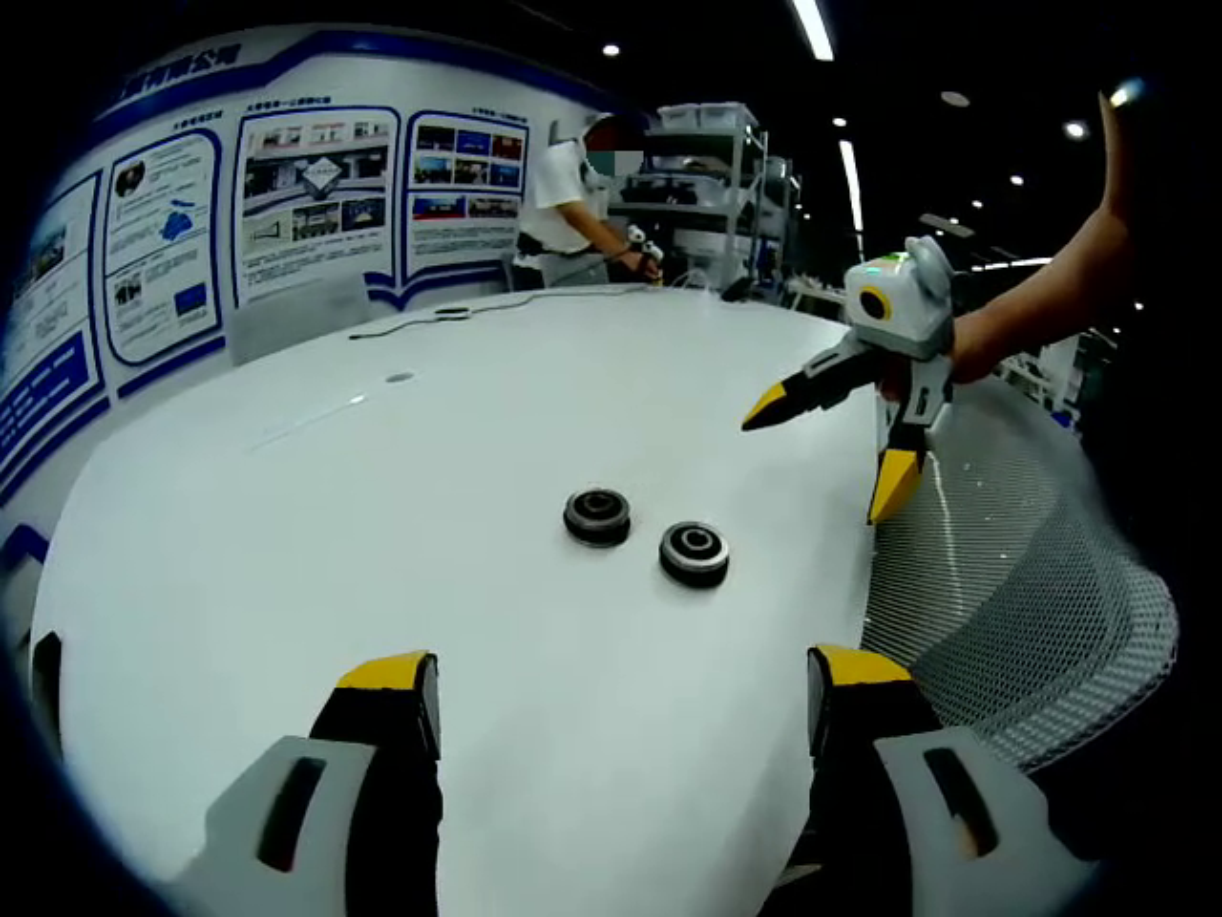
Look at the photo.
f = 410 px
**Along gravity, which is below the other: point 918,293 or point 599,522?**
Point 599,522

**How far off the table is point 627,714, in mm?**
0 millimetres

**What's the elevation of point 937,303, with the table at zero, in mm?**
183 millimetres

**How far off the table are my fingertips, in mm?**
68 millimetres

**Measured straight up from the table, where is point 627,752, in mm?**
0 millimetres

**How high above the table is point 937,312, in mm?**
177 millimetres

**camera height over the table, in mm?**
178 millimetres

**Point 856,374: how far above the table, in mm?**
107 millimetres

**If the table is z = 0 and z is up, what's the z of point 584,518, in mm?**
18 millimetres

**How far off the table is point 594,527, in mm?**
16 millimetres

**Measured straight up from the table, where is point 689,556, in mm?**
17 millimetres

